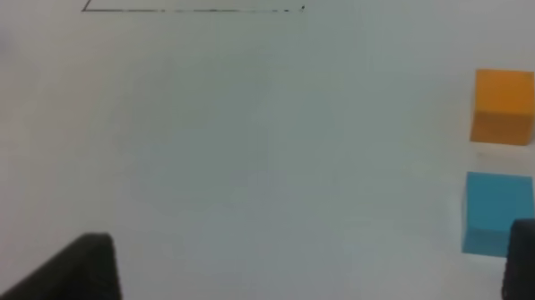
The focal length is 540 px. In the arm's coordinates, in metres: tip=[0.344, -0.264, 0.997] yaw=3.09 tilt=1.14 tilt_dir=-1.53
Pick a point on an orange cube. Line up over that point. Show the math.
Orange cube: pixel (504, 105)
Going straight down, the gripper lands: below the image
Error right in the image ~ 0.117 m
Error up in the image ~ 0.191 m
Image right, in the arm's axes = (cos(yaw), sin(yaw)) = (cos(3.09), sin(3.09)) = (-0.999, 0.052)
Image up, in the arm's axes = (-sin(yaw), cos(yaw)) = (-0.052, -0.999)
Move = error right * image right + error up * image up = 0.117 * (-0.999, 0.052) + 0.191 * (-0.052, -0.999) = (-0.127, -0.185) m
Goal = tip + move = (0.344, -0.264) + (-0.127, -0.185) = (0.217, -0.449) m
Distance to move = sqrt((-0.127)**2 + (-0.185)**2) = 0.224 m
Lined up already (within 0.02 m)? 0.224 >= 0.02, so no
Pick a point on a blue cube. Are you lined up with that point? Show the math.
Blue cube: pixel (497, 211)
Going straight down, the gripper lands: below the image
Error right in the image ~ 0.095 m
Error up in the image ~ 0.118 m
Image right, in the arm's axes = (cos(yaw), sin(yaw)) = (cos(3.09), sin(3.09)) = (-0.999, 0.052)
Image up, in the arm's axes = (-sin(yaw), cos(yaw)) = (-0.052, -0.999)
Move = error right * image right + error up * image up = 0.095 * (-0.999, 0.052) + 0.118 * (-0.052, -0.999) = (-0.101, -0.113) m
Goal = tip + move = (0.344, -0.264) + (-0.101, -0.113) = (0.243, -0.377) m
Distance to move = sqrt((-0.101)**2 + (-0.113)**2) = 0.152 m
Lined up (within 0.02 m)? 0.152 >= 0.02, so no
